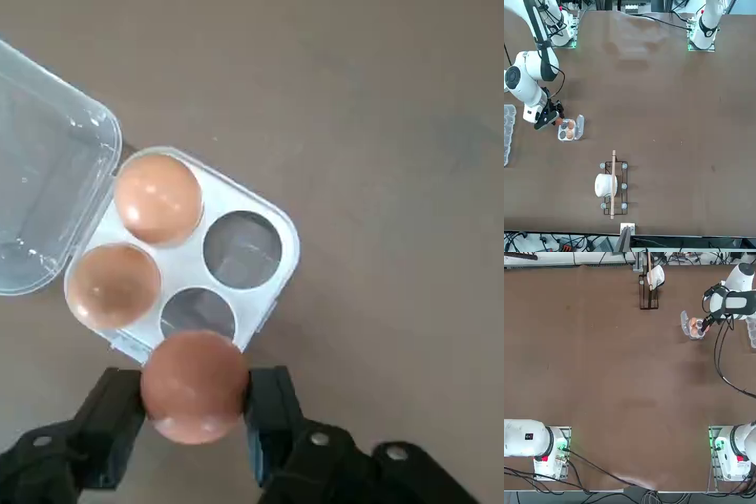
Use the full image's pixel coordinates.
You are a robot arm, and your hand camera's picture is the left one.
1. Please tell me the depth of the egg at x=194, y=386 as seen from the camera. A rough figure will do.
12 cm.
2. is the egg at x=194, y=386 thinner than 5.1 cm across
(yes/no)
Yes.
